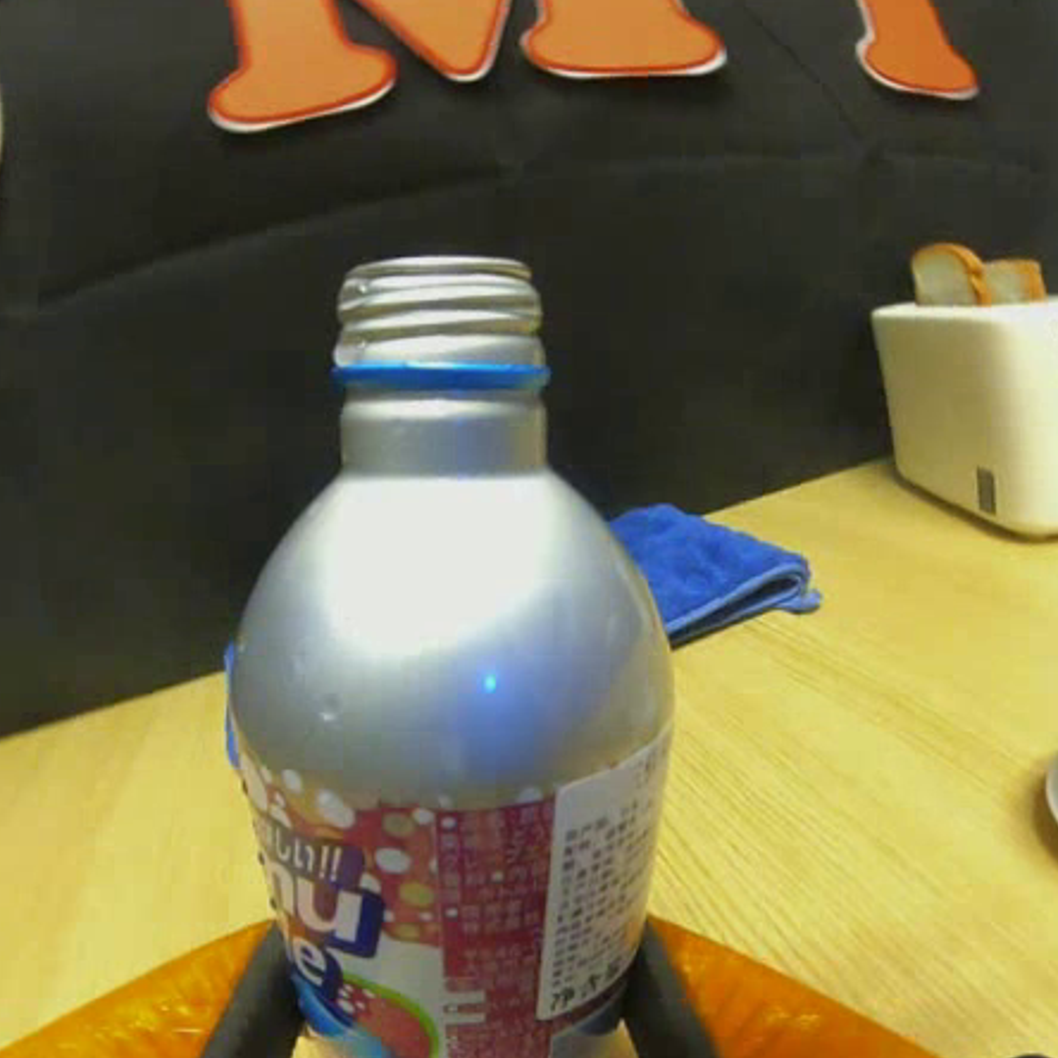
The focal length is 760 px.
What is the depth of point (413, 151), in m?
0.33
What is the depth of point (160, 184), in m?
0.31
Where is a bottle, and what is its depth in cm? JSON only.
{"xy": [451, 642], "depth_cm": 7.9}
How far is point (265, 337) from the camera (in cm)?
36.9
